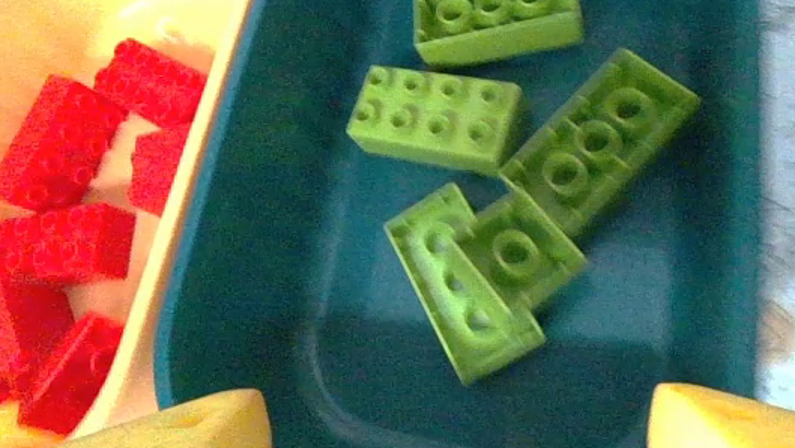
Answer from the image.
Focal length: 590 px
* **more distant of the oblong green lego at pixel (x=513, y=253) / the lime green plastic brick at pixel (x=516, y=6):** The lime green plastic brick
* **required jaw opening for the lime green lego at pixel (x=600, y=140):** 34mm
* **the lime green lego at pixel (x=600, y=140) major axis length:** 61mm
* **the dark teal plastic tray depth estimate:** 228mm
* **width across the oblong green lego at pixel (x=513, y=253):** 33mm
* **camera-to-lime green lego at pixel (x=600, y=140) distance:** 203mm
